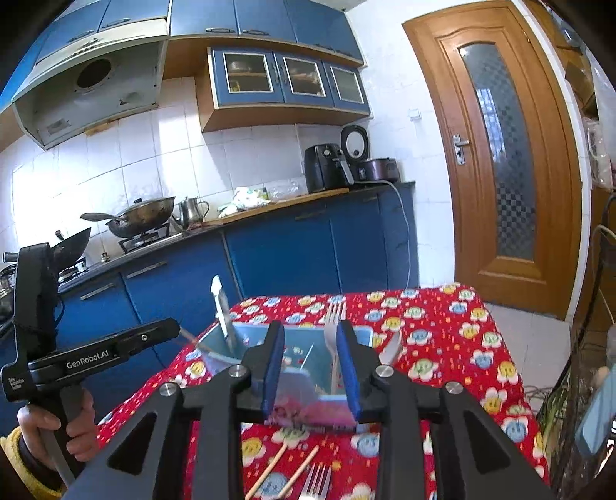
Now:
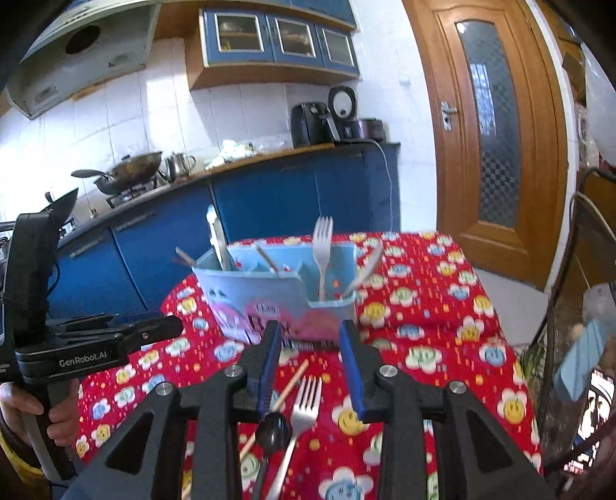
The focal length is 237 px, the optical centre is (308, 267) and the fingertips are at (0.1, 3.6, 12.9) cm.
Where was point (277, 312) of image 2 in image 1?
[285, 399]
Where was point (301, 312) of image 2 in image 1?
[311, 400]
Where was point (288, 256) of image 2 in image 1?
[299, 337]
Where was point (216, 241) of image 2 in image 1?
[222, 315]
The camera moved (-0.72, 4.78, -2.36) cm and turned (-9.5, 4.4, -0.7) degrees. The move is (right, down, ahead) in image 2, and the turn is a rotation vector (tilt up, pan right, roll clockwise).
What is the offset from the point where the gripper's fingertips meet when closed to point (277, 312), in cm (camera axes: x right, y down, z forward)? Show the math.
Same point in image 1: (285, 399)
Lens distortion: too large to triangulate
Depth by eye: about 24.9 cm
Right of the camera: about -3.4 cm
Down from the camera: about 4.9 cm
Offset = (right, down, depth) - fingertips = (-3.4, 4.9, 24.9) - (0.1, 3.6, 12.9) = (-3.5, 1.3, 12.0) cm
Is that point where the fingertips would close? no
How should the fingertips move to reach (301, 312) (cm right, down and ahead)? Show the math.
Same point in image 1: (311, 400)
Lens distortion: too large to triangulate
Depth by eye: about 24.1 cm
Right of the camera = (x - centre x) * depth / focal length = (301 - 308) * 24.1 / 237 = -0.7 cm
Down from the camera = (y - centre y) * depth / focal length = (312 - 267) * 24.1 / 237 = 4.6 cm
Offset = (right, down, depth) - fingertips = (-0.7, 4.6, 24.1) - (0.1, 3.6, 12.9) = (-0.8, 1.0, 11.2) cm
Is that point where the fingertips would close? no
